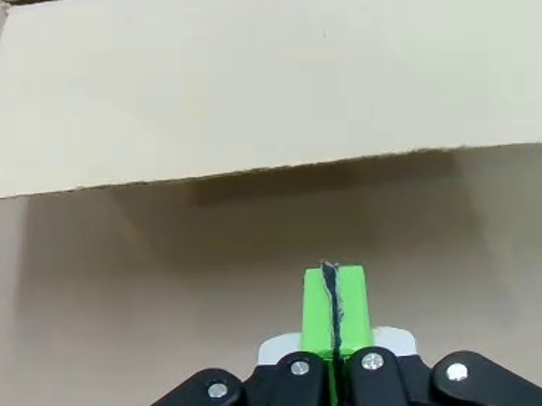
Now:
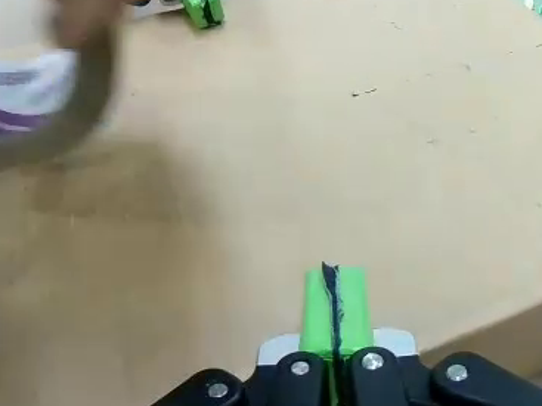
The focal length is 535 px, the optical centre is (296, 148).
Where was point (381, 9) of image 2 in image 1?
out of view
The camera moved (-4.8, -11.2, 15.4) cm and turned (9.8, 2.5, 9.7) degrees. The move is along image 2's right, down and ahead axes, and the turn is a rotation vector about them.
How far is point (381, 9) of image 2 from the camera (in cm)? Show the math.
Match in image 1: out of view, so can't triangulate
Estimated depth ≈ 31.0 cm
